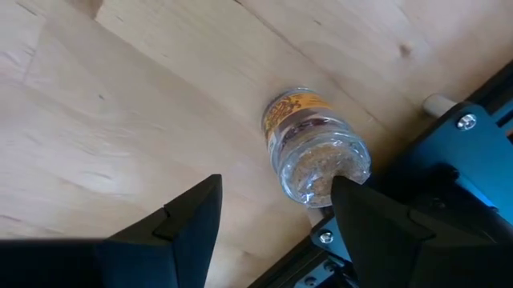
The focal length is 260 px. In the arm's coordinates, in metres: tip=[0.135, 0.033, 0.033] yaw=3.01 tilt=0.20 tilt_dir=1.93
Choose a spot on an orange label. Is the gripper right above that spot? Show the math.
Orange label: pixel (300, 101)
Where the gripper would land: (279, 181)
Gap right in the image ≈ 0.016 m
Gap up in the image ≈ 0.022 m
Image right, in the arm's axes = (cos(yaw), sin(yaw)) = (cos(3.01), sin(3.01)) = (-0.991, 0.131)
Image up, in the arm's axes = (-sin(yaw), cos(yaw)) = (-0.131, -0.991)
Move = gap right × image right + gap up × image up = 0.016 × (-0.991, 0.131) + 0.022 × (-0.131, -0.991) = (-0.019, -0.020) m
Target = tip + move = (0.135, 0.033) + (-0.019, -0.020) = (0.116, 0.013) m
Length of the move = √((-0.019)² + (-0.020)²) = 0.028 m
Lined up (within 0.02 m)? 0.028 ≥ 0.02, so no
